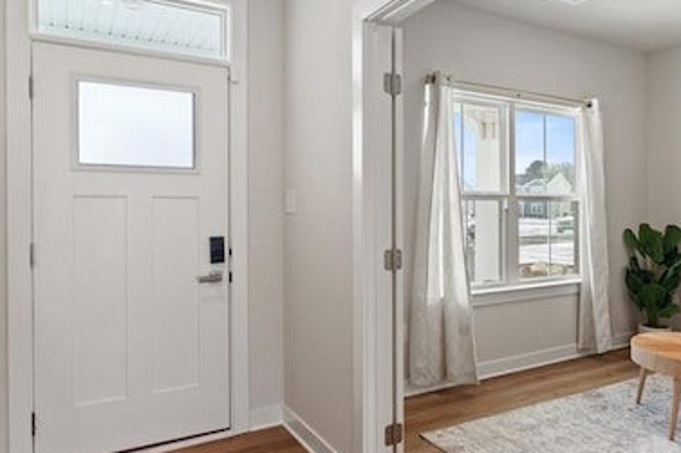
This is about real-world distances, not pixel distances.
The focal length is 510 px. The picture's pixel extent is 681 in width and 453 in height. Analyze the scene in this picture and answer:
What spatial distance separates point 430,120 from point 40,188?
2368 mm

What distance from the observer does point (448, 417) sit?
3.16 meters

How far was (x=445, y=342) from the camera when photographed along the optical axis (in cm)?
359

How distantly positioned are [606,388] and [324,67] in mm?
2952

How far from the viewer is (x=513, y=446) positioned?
8.98 feet

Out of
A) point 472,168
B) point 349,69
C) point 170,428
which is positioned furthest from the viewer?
point 472,168

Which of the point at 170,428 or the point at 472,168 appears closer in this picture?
the point at 170,428

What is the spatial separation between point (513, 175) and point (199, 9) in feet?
8.53

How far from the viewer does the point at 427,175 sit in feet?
11.5

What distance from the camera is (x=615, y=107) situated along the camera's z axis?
445cm

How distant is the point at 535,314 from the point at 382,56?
9.07 ft

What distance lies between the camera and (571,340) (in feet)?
14.0

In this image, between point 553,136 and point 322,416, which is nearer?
point 322,416

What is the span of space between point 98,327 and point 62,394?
35 cm

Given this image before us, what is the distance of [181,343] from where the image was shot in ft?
9.52

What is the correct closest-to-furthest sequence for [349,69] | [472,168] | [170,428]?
[349,69] → [170,428] → [472,168]

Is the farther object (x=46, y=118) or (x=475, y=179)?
(x=475, y=179)

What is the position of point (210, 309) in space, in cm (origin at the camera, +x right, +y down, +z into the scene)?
(-72, 46, 296)

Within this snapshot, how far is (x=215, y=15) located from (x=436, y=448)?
9.02ft

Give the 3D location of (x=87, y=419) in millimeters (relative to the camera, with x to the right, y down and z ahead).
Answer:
(-1262, 968, 2726)

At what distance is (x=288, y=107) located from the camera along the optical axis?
9.95 feet

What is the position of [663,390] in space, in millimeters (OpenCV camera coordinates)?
(2317, 1166, 3493)

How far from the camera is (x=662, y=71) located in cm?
451
